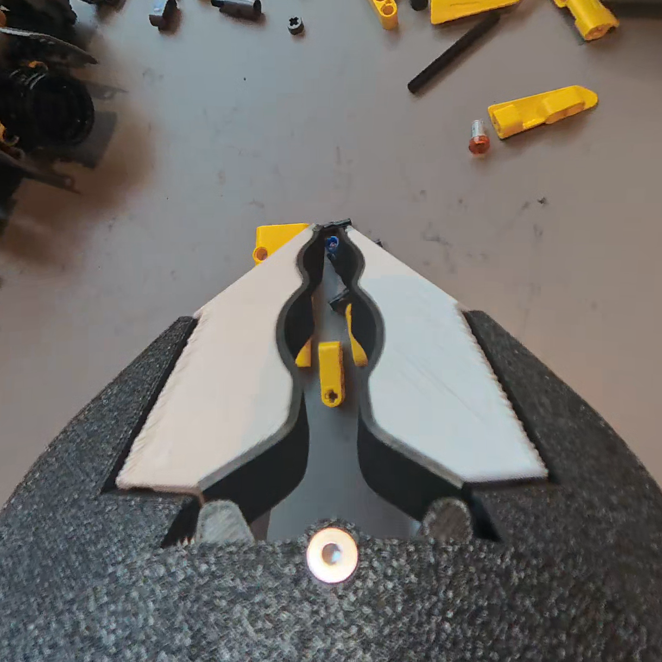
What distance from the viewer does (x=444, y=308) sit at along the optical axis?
9.9 centimetres

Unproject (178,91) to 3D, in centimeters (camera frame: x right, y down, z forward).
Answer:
(-7.3, -11.6, 19.7)

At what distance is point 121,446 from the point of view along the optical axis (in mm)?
71

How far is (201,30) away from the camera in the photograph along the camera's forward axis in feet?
0.645

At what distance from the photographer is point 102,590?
0.174 ft

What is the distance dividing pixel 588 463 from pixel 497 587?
27mm

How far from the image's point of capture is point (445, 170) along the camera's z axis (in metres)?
0.168

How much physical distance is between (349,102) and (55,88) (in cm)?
12.3

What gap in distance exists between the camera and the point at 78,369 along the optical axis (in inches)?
7.73

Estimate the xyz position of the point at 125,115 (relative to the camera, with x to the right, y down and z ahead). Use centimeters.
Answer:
(-10.0, -10.6, 20.2)

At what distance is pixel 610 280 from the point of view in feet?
0.502

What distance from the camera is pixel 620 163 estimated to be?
0.505ft

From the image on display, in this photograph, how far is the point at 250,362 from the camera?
8.6cm

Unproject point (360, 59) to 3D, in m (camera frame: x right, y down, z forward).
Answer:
(0.013, -0.121, 0.178)

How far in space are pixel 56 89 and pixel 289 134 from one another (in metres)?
0.098
